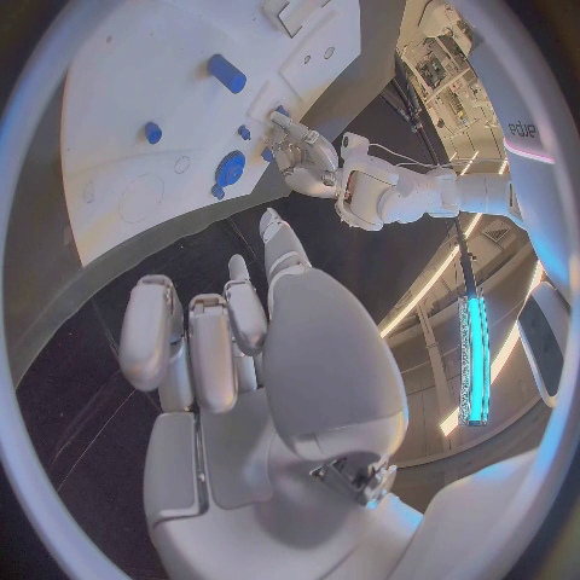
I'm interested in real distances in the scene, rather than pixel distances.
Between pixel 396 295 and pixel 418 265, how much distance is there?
0.28 meters

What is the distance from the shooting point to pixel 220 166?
22.7 centimetres

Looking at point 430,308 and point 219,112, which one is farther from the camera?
point 430,308

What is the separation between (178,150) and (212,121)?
49mm

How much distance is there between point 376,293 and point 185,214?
1.27 m

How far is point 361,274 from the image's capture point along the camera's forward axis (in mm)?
1127

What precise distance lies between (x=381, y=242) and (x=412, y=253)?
1.020ft

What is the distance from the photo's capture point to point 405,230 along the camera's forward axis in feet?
3.24

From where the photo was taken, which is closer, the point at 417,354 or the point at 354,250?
the point at 354,250

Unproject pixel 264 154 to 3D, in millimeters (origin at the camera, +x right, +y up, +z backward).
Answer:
(-43, 227, -296)

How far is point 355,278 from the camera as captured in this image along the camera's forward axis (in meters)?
1.14

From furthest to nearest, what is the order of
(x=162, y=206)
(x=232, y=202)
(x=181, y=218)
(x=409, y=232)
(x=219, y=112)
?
(x=409, y=232), (x=232, y=202), (x=181, y=218), (x=162, y=206), (x=219, y=112)

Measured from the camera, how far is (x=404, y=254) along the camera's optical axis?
1044 millimetres

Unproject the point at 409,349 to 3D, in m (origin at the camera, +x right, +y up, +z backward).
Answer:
(2.103, -0.817, -2.215)

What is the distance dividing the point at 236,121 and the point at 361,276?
1.15 metres

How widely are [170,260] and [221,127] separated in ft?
2.18

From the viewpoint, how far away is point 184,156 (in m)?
0.16

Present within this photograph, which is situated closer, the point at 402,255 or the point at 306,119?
the point at 306,119

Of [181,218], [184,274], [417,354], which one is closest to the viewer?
[181,218]

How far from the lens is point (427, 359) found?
197.2cm

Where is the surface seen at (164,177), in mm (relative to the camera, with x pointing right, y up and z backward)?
(-149, 113, -153)

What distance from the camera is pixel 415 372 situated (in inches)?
81.66

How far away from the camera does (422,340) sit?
7.025 feet
